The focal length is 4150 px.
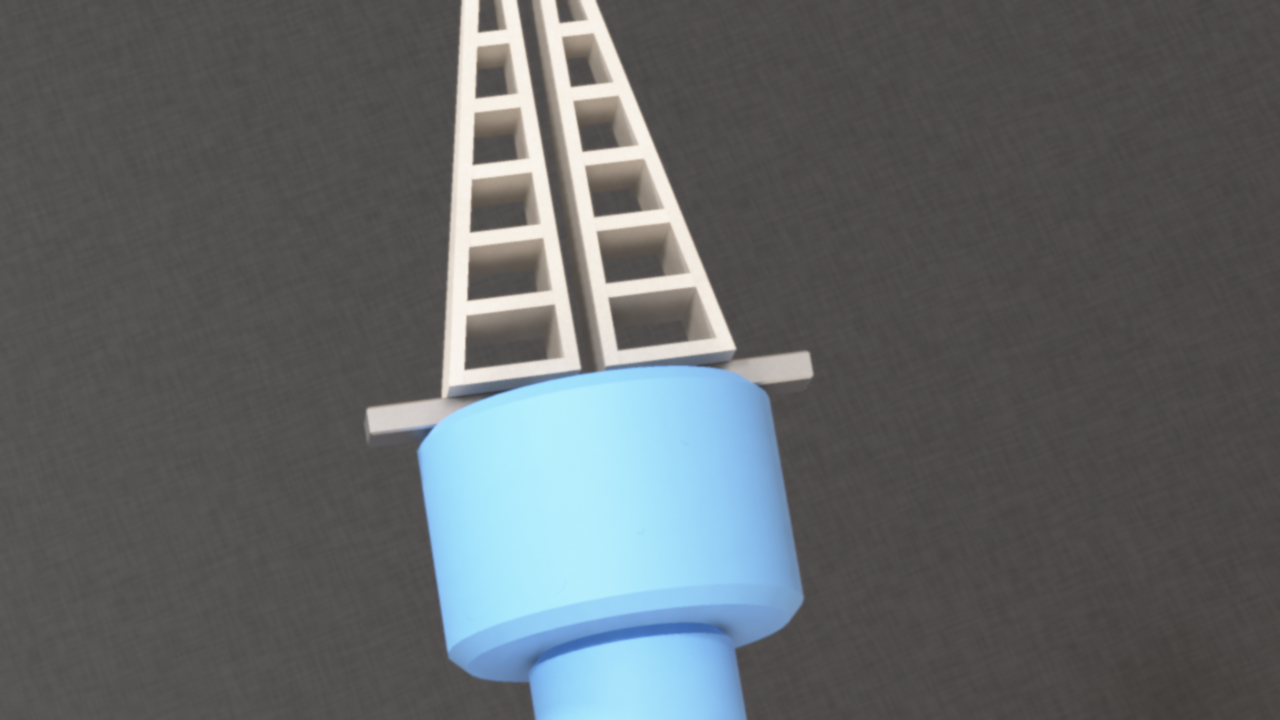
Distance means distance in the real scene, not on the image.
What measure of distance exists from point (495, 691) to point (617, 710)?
910mm

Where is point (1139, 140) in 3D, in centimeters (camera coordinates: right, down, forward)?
(22.3, -9.8, 185.1)

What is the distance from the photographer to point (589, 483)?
0.839 meters

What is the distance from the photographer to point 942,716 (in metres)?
1.743

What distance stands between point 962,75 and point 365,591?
0.360 metres

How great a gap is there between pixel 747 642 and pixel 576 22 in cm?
13.8

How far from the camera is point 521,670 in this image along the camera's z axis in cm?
87.8

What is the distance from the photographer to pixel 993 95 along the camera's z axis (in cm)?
186.1

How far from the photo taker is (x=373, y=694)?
5.740ft

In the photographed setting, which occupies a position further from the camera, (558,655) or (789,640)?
(789,640)

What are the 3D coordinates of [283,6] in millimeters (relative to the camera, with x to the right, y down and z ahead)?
(-162, -160, 1883)

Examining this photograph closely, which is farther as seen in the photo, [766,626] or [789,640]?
[789,640]

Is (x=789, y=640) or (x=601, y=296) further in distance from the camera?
(x=789, y=640)

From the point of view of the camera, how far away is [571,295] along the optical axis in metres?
1.823

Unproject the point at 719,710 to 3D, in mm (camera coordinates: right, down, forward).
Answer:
(16, 72, 850)

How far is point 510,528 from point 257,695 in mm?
924

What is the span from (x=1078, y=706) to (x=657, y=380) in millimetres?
926

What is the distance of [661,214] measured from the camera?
881 millimetres

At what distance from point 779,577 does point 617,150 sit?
10.1 centimetres

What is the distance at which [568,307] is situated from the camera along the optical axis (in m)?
0.872

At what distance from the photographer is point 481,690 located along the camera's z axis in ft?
5.740
